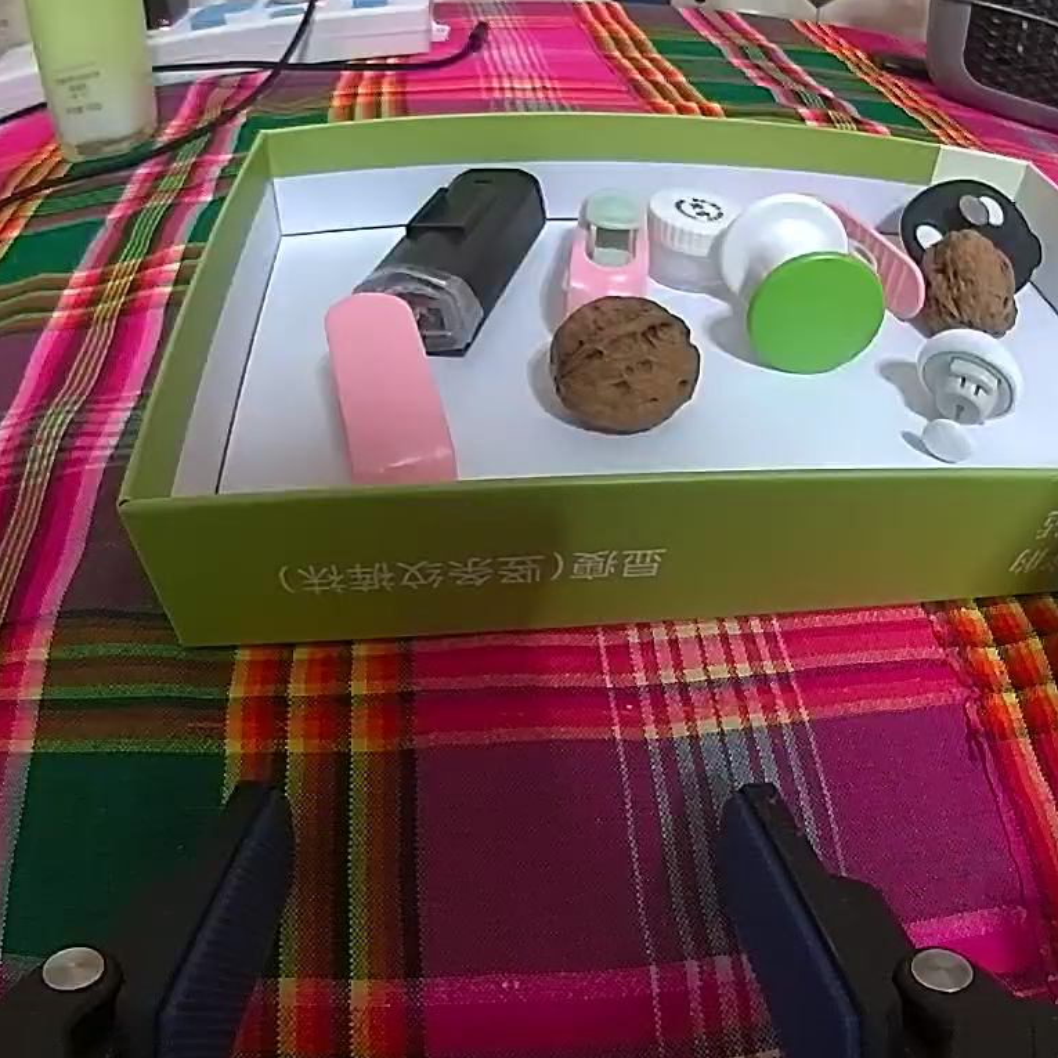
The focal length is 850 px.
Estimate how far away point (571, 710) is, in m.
0.134
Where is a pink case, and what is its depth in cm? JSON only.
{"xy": [386, 394], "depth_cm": 14.7}
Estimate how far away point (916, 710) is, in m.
0.134
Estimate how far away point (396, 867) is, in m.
0.118
